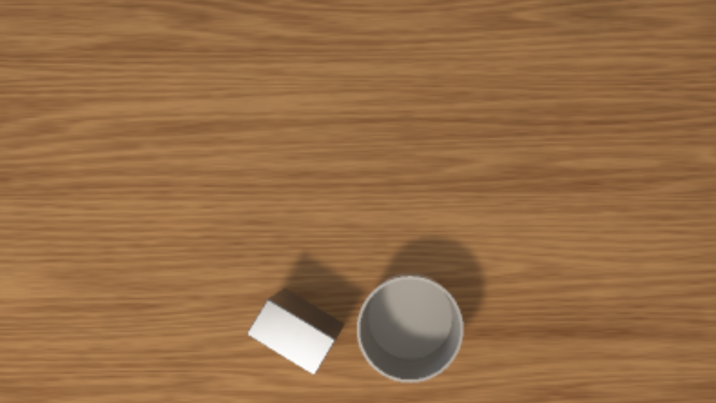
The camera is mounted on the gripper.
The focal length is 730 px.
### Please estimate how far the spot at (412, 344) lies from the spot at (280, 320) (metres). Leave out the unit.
0.10

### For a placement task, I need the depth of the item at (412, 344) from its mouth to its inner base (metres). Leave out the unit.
0.05

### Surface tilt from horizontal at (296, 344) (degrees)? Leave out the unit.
0

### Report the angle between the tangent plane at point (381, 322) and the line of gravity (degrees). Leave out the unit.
89

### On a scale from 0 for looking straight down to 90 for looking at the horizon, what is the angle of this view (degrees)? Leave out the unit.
4

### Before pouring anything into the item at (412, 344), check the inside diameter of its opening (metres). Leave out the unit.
0.06

